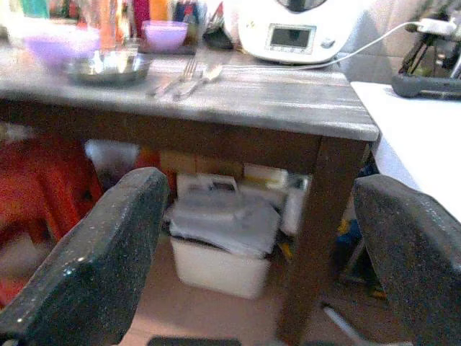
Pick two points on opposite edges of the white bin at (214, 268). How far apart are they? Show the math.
True size ≈ 29.3 cm
Edge pixels: (175, 259), (264, 280)
Apparent size = √((264 − 175)² + (280 − 259)²) = 91 px
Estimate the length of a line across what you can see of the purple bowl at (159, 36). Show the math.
True size ≈ 11.7 cm
Edge pixels: (145, 36), (185, 36)
Apparent size = 185 − 145 = 40 px
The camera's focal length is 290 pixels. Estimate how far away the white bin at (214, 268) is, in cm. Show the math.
Depth = focal length × true size / apparent size = 290 × 29.3 / 91 = 93.4 cm
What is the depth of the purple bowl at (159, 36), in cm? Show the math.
Depth = focal length × true size / apparent size = 290 × 11.7 / 40 = 84.8 cm
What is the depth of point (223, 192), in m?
1.011
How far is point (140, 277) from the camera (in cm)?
7.9
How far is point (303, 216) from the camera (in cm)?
49.5
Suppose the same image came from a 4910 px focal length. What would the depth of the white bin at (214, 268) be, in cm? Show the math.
Depth = focal length × true size / apparent size = 4910 × 29.3 / 91 = 1580.9 cm
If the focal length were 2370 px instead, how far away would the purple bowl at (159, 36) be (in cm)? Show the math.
Depth = focal length × true size / apparent size = 2370 × 11.7 / 40 = 693.2 cm
